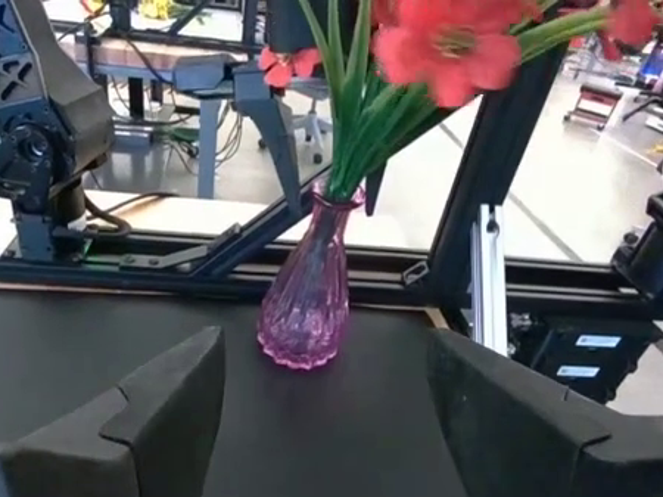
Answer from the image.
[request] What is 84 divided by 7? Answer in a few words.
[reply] It is 12.
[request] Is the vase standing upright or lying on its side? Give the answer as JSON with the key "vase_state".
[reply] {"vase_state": "upright"}
[request] how far r the fingers from the pink vase at (x=308, y=295)
Round it. Answer in a sentence.
[reply] The distance separating the pink vase at (x=308, y=295) from the fingertips is 0.22 m.
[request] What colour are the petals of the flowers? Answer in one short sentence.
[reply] The petals are red.
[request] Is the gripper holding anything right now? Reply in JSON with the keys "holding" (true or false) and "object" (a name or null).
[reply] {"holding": false, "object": null}
